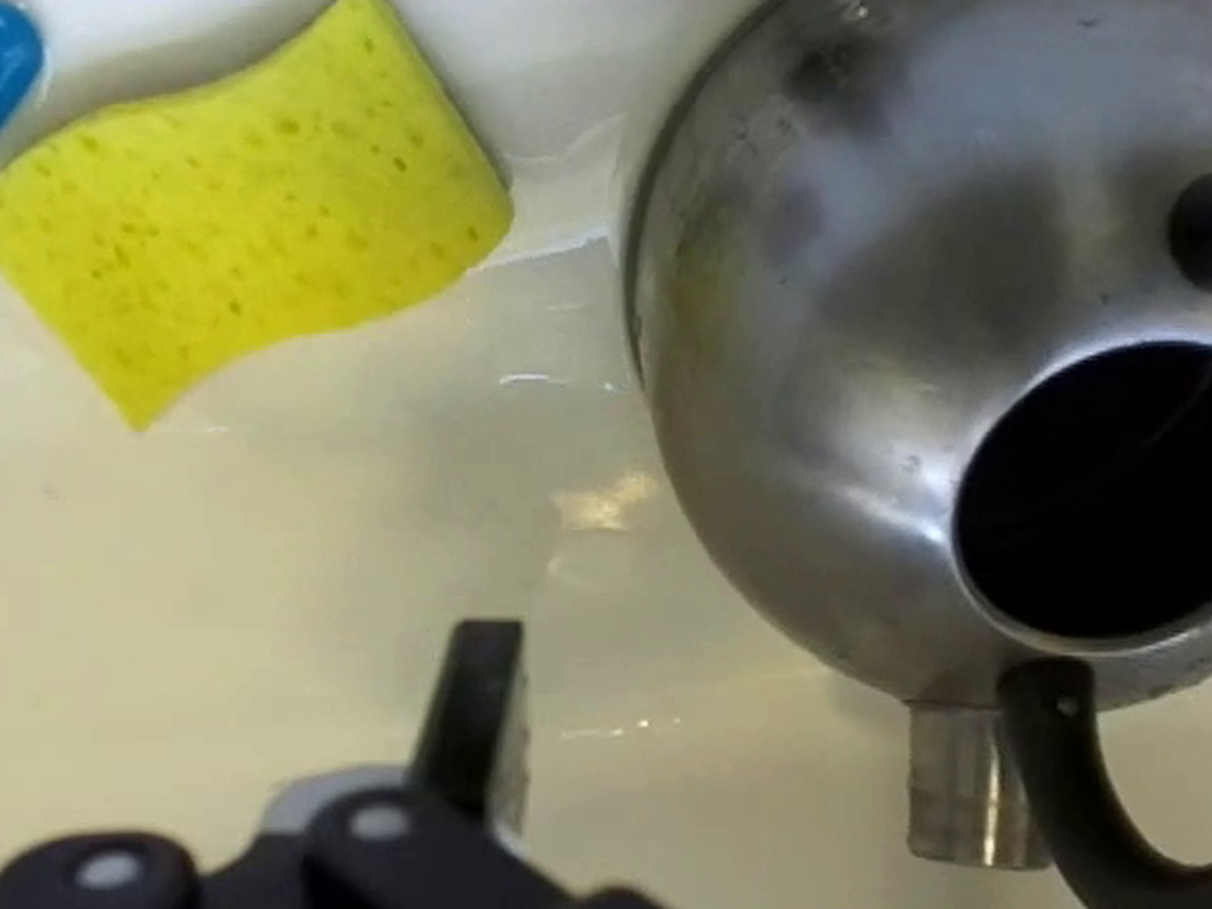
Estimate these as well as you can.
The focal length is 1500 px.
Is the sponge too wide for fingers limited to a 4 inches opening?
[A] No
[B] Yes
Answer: [A] No
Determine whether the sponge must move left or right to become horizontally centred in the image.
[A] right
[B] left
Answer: [A] right
